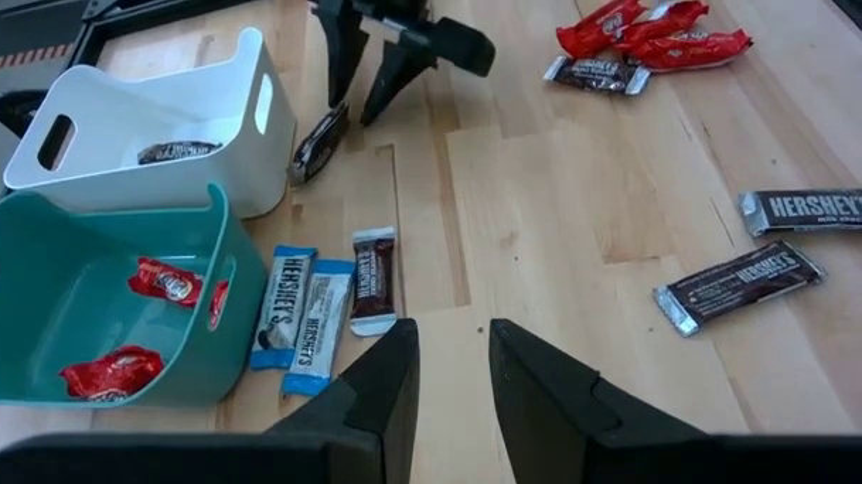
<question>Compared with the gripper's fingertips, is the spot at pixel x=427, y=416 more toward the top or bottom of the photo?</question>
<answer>bottom</answer>
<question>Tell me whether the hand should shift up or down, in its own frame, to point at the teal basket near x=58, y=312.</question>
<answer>down</answer>
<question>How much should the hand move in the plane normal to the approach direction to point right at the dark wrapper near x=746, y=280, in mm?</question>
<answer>right: 179 and down: 45</answer>
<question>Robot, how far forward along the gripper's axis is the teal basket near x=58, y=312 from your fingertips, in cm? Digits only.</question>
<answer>22.5</answer>
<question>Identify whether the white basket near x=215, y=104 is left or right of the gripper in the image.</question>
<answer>left</answer>
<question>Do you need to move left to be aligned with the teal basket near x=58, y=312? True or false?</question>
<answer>true</answer>
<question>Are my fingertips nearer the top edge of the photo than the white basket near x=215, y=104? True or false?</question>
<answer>false</answer>
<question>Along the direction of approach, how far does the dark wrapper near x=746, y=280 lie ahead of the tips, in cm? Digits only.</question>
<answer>14.3</answer>
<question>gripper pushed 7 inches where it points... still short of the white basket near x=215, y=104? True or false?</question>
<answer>true</answer>
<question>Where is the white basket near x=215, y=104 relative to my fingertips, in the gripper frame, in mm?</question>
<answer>left: 196, up: 45 and forward: 352</answer>
